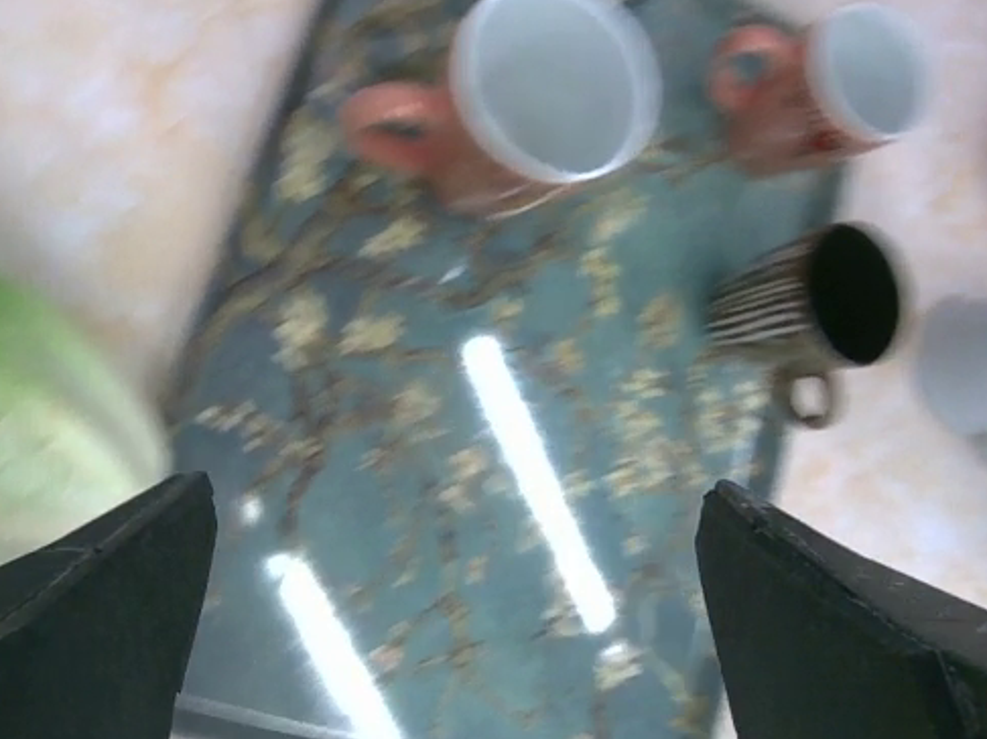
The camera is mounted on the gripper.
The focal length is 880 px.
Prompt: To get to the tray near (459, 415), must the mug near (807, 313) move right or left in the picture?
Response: Left

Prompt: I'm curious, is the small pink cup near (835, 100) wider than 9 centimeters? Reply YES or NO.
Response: NO

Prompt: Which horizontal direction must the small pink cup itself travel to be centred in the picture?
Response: Left

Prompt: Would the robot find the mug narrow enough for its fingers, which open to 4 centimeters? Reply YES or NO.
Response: NO

